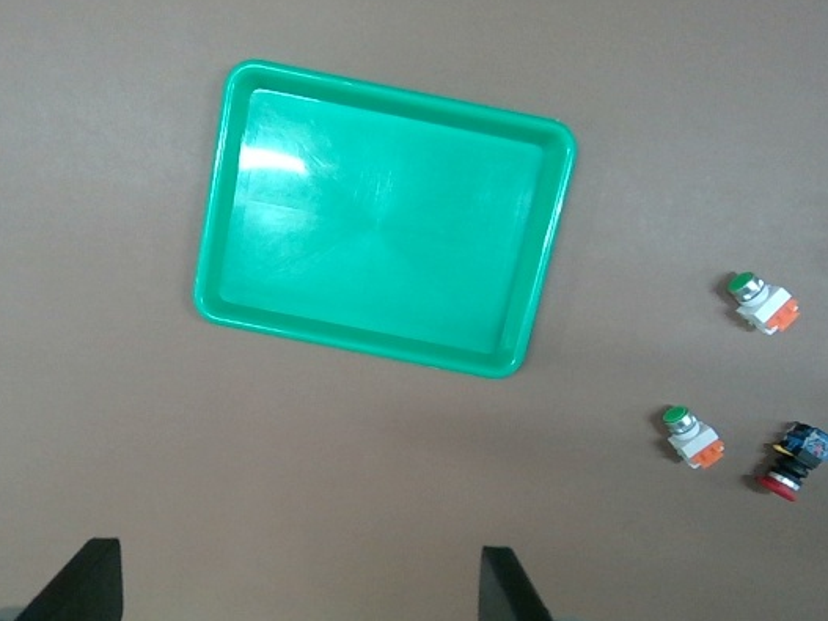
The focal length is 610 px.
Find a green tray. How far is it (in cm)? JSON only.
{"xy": [382, 219], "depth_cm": 60.9}
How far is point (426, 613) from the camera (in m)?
0.697
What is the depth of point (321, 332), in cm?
61.7
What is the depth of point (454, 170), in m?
0.599
